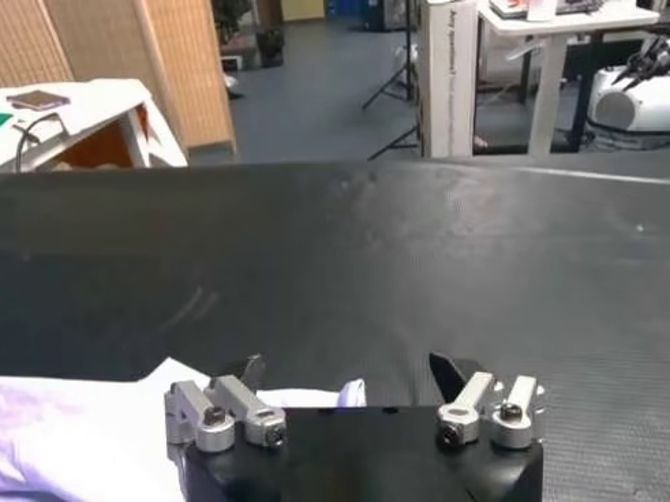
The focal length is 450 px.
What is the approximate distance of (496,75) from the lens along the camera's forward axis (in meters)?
3.324

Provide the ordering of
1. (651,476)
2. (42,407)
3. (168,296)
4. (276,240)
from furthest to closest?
(276,240), (168,296), (42,407), (651,476)

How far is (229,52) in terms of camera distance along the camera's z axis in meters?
4.571

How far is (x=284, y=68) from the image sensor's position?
4.475 m

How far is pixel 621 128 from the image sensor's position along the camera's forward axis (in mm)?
2393

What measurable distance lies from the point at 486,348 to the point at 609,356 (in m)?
0.076

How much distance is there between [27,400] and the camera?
0.968ft

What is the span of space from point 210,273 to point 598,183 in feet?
1.307

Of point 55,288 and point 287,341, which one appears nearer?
point 287,341

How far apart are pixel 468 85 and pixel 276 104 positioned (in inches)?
104.29

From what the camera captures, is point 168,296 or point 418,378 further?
point 168,296

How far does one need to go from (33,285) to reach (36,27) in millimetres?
2175

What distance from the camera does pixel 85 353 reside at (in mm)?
339

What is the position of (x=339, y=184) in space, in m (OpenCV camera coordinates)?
(0.004, -0.076, 0.522)

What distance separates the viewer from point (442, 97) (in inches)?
46.49

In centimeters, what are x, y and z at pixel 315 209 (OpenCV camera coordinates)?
(-2.1, -4.4, 48.2)

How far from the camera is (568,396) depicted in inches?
10.60

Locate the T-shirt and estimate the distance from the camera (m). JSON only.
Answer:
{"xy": [23, 431], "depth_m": 0.272}
